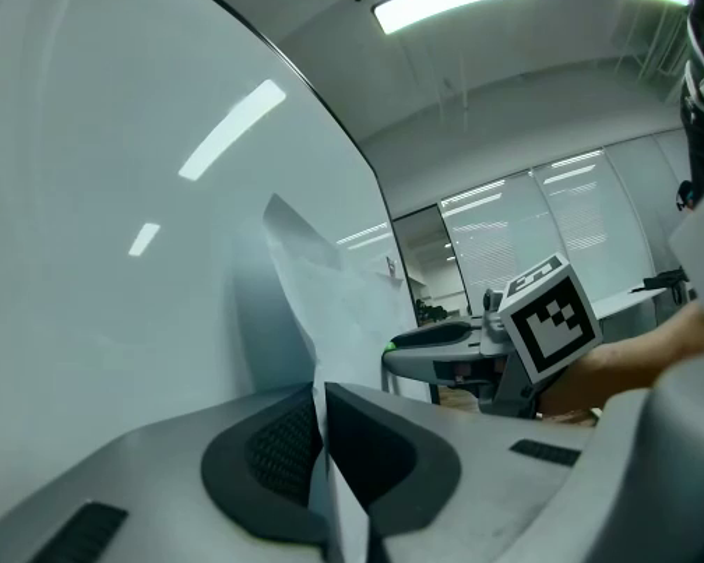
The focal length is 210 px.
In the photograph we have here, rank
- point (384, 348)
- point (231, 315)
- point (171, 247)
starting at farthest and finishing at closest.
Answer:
point (384, 348), point (231, 315), point (171, 247)

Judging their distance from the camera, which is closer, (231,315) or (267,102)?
(231,315)

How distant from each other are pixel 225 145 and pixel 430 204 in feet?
8.601

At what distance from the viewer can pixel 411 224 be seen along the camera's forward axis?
104.55 inches

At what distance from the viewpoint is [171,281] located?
0.196 ft

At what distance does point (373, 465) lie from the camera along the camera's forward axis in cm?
7.1

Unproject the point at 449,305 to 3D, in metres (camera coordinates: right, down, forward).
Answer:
(1.204, 0.291, 2.531)

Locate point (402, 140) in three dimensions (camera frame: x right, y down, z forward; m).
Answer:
(0.708, -1.847, 2.473)

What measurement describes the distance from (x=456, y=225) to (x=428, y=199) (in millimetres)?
448

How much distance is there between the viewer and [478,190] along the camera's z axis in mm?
2191

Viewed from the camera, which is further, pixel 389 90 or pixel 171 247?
pixel 389 90

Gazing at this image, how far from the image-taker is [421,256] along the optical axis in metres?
2.667

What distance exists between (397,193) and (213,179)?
273.0 centimetres

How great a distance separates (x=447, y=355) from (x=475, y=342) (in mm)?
29

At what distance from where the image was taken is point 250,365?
0.096m

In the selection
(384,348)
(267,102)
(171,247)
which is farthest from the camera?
(384,348)

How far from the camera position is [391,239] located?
47.8cm

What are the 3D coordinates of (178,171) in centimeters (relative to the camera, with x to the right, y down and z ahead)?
(-7.5, -4.9, 6.8)

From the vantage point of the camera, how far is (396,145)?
251.3cm

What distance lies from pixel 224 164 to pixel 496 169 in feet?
9.350

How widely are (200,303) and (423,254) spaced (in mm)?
2777

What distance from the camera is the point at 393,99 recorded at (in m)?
1.997

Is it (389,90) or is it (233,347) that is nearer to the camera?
(233,347)
